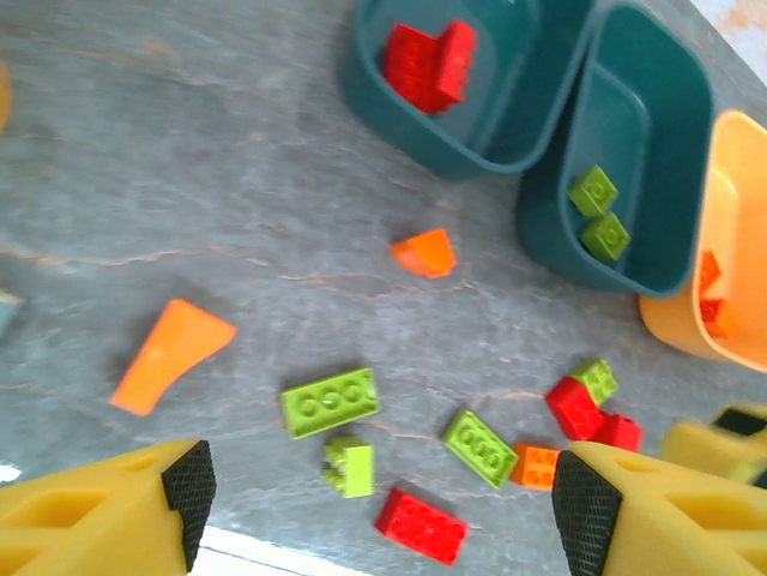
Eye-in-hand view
To place the orange lego @ (187, 335) at the red lego @ (411, 522), which direction across the image would it travel, left or right?
A) left B) right
B
Seen in this image, does the gripper lie right or left of the green lego @ (470, 438)?
A) left B) right
A
In the frame, which way do you look from the orange lego @ (187, 335) to find the green lego @ (470, 438): down or up?
A) down B) up
A
I need the gripper to get closer to the red lego @ (411, 522). In the image, should it go down or up?
A) down B) up
A
